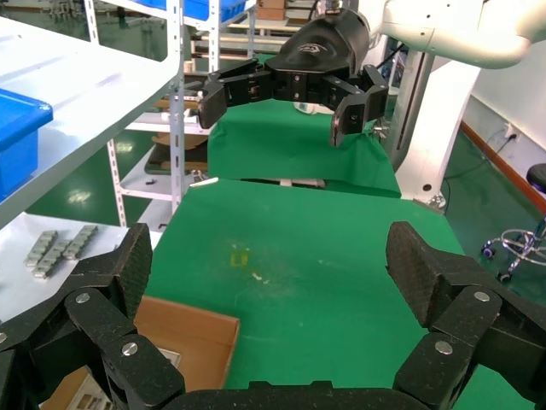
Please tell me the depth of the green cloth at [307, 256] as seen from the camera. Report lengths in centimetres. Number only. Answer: 71.5
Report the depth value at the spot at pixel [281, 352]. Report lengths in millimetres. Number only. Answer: 529
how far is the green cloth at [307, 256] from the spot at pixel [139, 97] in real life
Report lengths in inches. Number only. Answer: 16.1
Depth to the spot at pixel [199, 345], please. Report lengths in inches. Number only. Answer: 20.4
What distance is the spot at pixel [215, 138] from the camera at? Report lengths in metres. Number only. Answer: 1.363
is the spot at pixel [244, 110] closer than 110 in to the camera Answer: Yes
